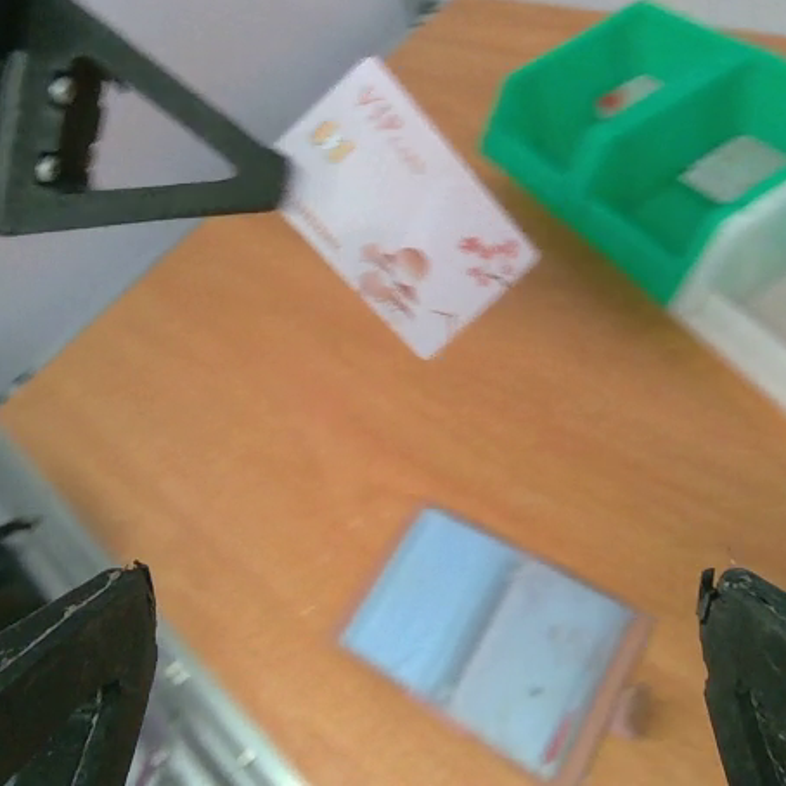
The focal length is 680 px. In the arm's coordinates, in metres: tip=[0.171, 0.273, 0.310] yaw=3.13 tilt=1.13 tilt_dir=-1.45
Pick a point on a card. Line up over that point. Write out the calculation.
Card: at (388, 205)
Spot straight below the gripper: below the picture
Offset right in the picture ≈ -0.023 m
Offset up in the picture ≈ 0.137 m
Picture right, in the arm's axes = (cos(yaw), sin(yaw)) = (cos(3.13), sin(3.13)) = (-1.000, 0.012)
Picture up, in the arm's axes = (-sin(yaw), cos(yaw)) = (-0.012, -1.000)
Move = offset right × picture right + offset up × picture up = -0.023 × (-1.000, 0.012) + 0.137 × (-0.012, -1.000) = (0.021, -0.137) m
Goal = tip + move = (0.171, 0.273) + (0.021, -0.137) = (0.192, 0.136) m
Length of the move = √(0.021² + (-0.137)²) = 0.139 m
Already lined up (within 0.02 m)? 0.139 ≥ 0.02, so no
